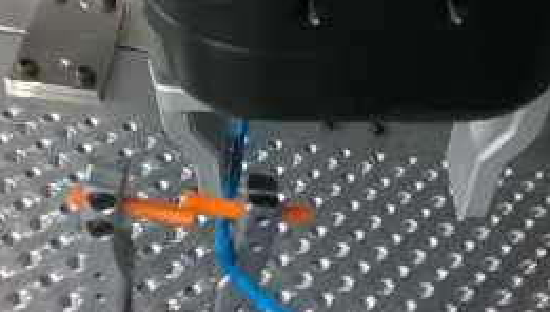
- How far away does the point at x=308, y=180 sit from the point where this was shot? Reply in plain English.
- Its depth is about 344 mm.
- How far does the camera sit from the point at x=60, y=125? Reply in plain English.
- The depth is 340 mm.
- How far would I have to move to get from the point at x=57, y=20 to the point at x=418, y=211 in a straight line? Reply in plain English.
- ~242 mm
- Depth ordering question: the point at x=57, y=20 in front of the point at x=76, y=226 relative to the camera?
- no
- Depth estimate for the point at x=418, y=211, please. Reply in plain English.
- Around 343 mm.
